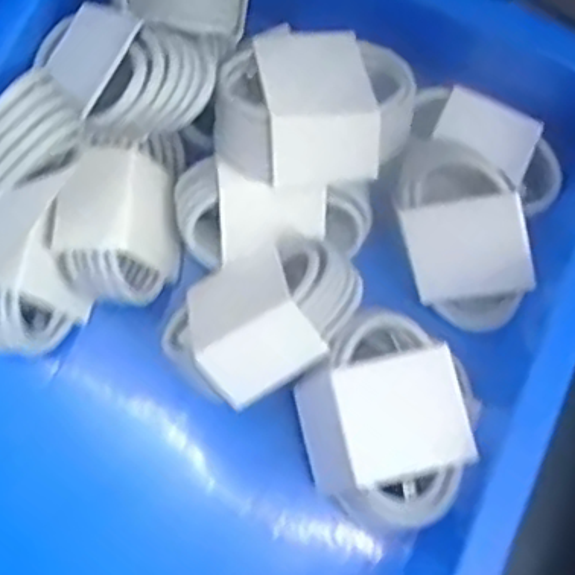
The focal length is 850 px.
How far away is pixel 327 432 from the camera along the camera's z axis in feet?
0.87

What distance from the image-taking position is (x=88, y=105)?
0.813 feet

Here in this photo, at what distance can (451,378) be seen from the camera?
263 millimetres

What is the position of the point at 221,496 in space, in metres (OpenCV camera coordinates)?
(-0.025, 0.078, 0.322)

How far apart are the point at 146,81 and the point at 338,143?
6.3 centimetres

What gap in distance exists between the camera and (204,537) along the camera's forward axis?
317mm

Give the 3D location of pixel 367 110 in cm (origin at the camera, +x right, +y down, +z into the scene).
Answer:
(2.6, -5.7, 27.0)

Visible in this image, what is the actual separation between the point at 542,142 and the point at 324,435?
0.13m

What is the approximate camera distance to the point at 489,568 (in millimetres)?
242

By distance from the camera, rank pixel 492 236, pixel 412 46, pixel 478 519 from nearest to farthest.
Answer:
pixel 478 519, pixel 492 236, pixel 412 46

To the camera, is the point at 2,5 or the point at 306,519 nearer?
the point at 2,5

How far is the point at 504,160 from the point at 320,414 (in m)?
0.11

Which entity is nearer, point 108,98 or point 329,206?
point 108,98

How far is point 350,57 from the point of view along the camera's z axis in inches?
11.03

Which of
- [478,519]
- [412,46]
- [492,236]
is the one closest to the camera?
[478,519]

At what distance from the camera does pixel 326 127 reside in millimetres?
269

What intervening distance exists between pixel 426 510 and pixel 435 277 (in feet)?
0.25

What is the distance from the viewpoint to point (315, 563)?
311 mm

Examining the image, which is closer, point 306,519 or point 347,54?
point 347,54

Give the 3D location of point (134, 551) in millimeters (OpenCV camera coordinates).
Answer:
(-55, 95, 313)

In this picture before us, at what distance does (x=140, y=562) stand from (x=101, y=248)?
0.389ft

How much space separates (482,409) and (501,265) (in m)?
0.05

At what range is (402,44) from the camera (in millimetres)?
308
